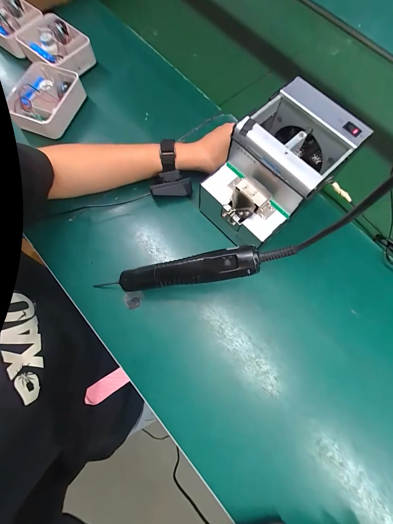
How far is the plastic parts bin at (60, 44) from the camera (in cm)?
49.4
